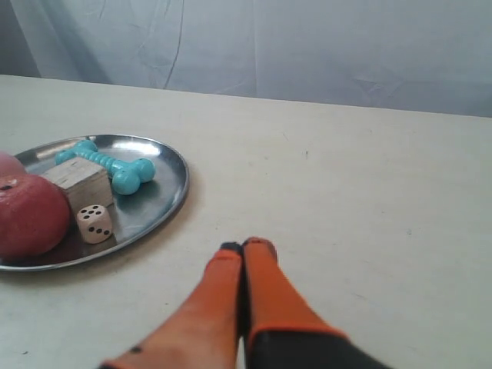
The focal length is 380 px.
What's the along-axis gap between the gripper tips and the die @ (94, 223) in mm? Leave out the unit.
233
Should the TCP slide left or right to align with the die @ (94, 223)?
left
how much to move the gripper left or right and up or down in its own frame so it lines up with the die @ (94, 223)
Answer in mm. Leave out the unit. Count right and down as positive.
(-145, 109)
